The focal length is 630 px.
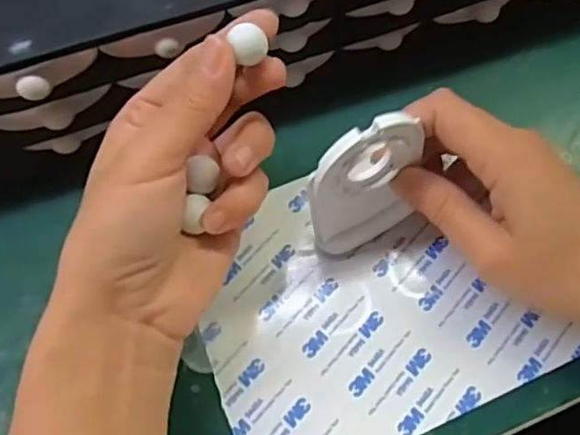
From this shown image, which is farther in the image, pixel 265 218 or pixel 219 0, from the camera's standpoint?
pixel 265 218

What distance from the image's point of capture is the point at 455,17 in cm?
35.5

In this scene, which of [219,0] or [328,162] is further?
[219,0]

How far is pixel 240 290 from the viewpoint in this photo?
316 mm

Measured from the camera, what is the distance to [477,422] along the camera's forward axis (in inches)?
11.15

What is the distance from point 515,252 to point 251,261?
0.426 feet

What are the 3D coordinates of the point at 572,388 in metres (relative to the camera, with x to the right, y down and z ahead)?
(0.129, 0.077, 0.286)

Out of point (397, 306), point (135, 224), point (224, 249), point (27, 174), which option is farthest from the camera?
point (27, 174)

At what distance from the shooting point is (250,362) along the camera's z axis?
303mm

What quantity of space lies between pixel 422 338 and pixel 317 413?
58 millimetres

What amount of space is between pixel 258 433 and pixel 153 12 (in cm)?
19.1

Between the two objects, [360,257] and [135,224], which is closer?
[135,224]

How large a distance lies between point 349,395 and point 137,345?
0.10 metres

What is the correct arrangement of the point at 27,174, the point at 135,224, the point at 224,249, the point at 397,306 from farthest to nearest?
1. the point at 27,174
2. the point at 397,306
3. the point at 224,249
4. the point at 135,224

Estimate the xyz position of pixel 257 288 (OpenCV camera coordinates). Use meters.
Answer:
(-0.014, 0.033, 0.316)

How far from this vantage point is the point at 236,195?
0.26m

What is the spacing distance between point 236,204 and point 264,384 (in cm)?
8.9

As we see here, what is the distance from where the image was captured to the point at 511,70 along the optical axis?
0.36 meters

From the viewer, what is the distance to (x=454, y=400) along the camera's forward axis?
287 mm

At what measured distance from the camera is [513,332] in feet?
0.96

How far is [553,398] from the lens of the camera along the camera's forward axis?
285 millimetres

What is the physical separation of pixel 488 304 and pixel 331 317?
75 millimetres

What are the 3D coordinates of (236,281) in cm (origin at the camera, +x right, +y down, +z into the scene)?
(-2.5, 3.0, 31.8)
